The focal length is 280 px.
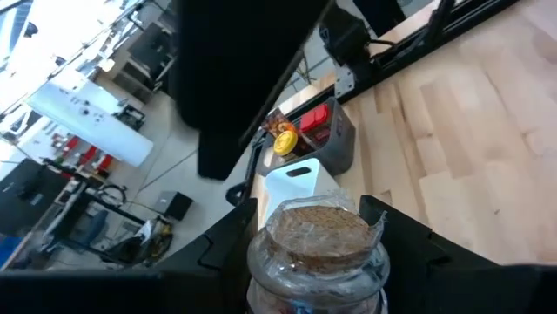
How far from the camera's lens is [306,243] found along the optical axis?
2.66 inches

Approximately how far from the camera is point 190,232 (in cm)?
294.6

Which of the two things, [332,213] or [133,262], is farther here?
[133,262]

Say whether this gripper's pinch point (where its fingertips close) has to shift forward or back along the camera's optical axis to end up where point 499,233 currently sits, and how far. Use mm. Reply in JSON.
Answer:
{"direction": "forward", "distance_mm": 197}

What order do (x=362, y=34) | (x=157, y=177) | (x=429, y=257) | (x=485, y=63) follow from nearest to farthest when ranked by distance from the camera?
(x=429, y=257) → (x=485, y=63) → (x=362, y=34) → (x=157, y=177)

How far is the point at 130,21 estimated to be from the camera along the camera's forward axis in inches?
186.55

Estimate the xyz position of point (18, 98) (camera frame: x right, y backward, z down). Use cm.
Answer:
(-381.9, -406.8, -88.1)

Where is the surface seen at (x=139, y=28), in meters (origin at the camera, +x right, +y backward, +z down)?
(-2.373, -4.697, -2.201)

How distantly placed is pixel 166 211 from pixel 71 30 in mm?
3458

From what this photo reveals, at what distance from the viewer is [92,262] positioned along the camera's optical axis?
321.2 centimetres

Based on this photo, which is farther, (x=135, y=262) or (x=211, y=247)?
(x=135, y=262)

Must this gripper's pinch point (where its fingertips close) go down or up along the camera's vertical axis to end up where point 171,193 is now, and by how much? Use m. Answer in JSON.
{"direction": "down", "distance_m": 0.381}

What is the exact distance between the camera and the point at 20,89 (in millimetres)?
4099

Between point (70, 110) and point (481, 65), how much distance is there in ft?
17.51

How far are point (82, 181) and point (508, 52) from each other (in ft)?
12.29

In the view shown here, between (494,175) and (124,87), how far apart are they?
18.752ft

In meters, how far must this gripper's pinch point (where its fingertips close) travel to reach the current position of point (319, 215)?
0.03

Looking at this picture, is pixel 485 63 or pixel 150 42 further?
pixel 150 42

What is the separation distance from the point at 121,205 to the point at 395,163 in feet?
13.59

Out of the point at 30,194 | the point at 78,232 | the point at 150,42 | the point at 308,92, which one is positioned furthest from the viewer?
the point at 150,42

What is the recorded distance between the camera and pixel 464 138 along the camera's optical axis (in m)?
0.40

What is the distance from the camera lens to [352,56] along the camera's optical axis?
1.958 feet

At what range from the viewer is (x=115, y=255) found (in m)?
3.05

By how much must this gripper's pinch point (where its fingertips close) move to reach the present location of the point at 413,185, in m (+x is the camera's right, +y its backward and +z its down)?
(0.186, -0.305, 0.019)

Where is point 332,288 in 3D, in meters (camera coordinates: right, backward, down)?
(0.012, -0.062, 0.029)

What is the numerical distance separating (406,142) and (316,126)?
0.523 ft

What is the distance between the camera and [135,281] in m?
0.04
